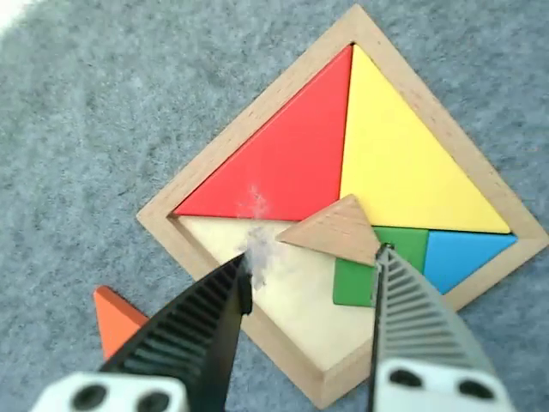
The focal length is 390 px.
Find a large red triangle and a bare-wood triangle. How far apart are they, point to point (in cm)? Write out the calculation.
Large red triangle: at (282, 155), depth ≈ 15.3 cm
Bare-wood triangle: at (340, 233), depth ≈ 15.5 cm
Difference across the image ≈ 3.8 cm
Depth difference = 15.5 − 15.3 = 0.2 cm
Total distance = √(difference across the image² + depth difference²) = √(3.8² + 0.2²) = 3.8 cm
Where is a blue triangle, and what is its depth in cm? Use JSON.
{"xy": [462, 258], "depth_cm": 15.5}
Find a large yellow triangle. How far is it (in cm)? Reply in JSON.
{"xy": [404, 162], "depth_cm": 15.0}
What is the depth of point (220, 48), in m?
0.16
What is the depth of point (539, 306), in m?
0.16
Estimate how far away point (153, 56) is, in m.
0.16
